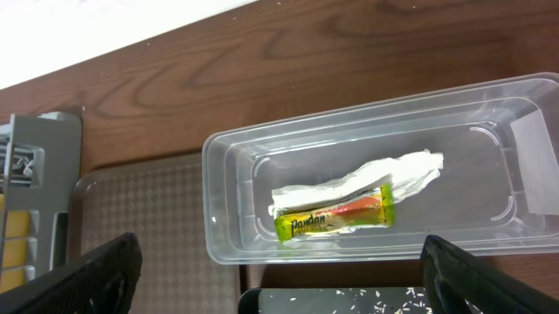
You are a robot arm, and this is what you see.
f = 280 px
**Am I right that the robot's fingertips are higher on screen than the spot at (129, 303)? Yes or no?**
Yes.

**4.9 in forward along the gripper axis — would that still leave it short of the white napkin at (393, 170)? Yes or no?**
Yes.

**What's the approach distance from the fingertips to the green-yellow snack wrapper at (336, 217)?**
I'd say 18.7 cm.

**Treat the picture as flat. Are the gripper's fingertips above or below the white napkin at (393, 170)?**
The gripper's fingertips appear below the white napkin at (393, 170) in the picture.

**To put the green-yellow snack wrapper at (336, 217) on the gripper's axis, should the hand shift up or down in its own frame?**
You'd move down.

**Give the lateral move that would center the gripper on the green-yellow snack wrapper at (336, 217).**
6.5 cm right, roughly.

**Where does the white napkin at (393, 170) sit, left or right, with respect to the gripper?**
Going by the photo, right.

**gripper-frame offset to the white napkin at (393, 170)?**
Move the gripper 12.7 cm right, 7.3 cm down and 20.5 cm forward.

